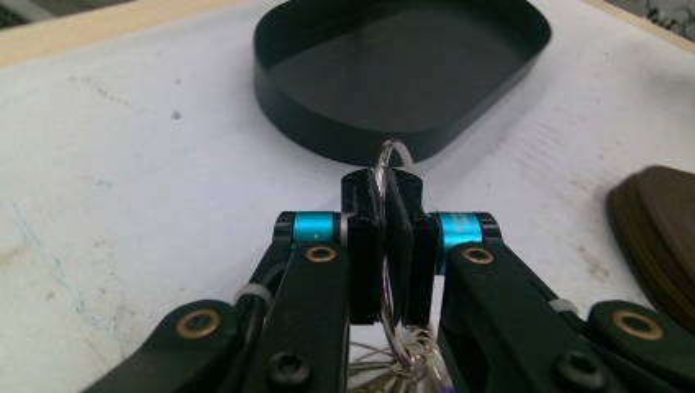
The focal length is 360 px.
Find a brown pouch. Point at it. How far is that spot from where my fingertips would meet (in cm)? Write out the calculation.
Where the fingertips would meet: pixel (377, 220), depth ≈ 11.4 cm
Brown pouch: pixel (653, 200), depth ≈ 20.2 cm
Forward = object depth - fingertip depth = 20.2 - 11.4 = 8.8 cm
Right of the fingertips ≈ 16.5 cm
Down from the fingertips ≈ -0.5 cm
Distance = √(forward² + right² + down²) = √(8.8² + 16.5² + (-0.5)²) = 18.7 cm
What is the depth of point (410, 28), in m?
0.330
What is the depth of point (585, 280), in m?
0.195
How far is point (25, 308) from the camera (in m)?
0.140
